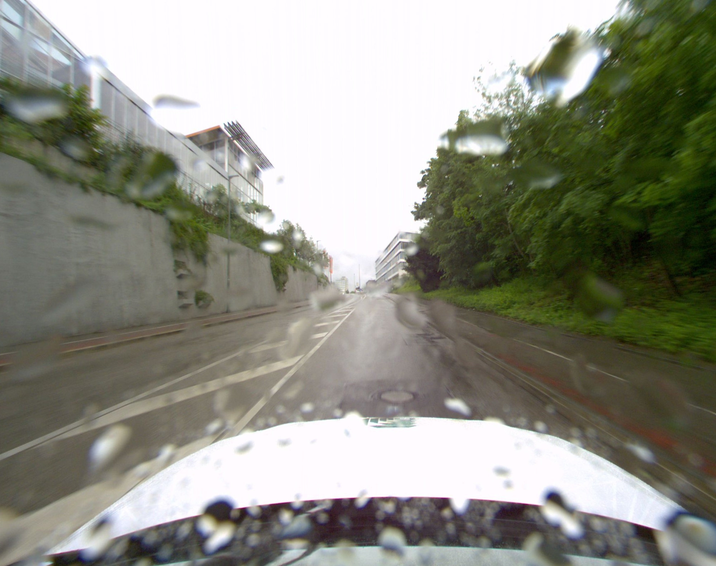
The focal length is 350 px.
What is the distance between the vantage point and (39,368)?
7409 millimetres

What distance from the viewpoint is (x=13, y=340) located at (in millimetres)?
9733

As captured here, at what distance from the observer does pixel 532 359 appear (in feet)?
20.4

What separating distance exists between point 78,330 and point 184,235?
6994mm

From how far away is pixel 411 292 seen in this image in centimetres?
4704

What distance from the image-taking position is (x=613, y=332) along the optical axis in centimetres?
727

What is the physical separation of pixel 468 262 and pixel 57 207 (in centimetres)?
2211

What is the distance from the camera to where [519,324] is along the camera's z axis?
11.3 meters

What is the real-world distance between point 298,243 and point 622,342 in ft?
137

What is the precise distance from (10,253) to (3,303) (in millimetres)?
1340

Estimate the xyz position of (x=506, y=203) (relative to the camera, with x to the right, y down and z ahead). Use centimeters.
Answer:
(692, -361, 1565)

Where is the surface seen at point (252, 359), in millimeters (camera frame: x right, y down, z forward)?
(-2250, 1639, 7683)

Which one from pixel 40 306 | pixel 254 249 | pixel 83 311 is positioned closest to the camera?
pixel 40 306

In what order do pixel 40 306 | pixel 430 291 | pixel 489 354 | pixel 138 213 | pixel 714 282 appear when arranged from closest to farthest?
pixel 489 354, pixel 714 282, pixel 40 306, pixel 138 213, pixel 430 291

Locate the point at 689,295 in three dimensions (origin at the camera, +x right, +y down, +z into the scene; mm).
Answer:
(8160, 304, 7966)

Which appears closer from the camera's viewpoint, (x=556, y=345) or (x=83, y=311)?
(x=556, y=345)

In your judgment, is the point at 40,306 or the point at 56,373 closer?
the point at 56,373

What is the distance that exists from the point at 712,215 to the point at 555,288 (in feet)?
29.7

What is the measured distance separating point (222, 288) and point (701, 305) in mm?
20691

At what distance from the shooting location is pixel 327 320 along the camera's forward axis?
16.1 meters

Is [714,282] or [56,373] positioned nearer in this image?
[56,373]

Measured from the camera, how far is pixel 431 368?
253 inches

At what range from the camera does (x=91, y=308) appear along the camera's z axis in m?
12.2
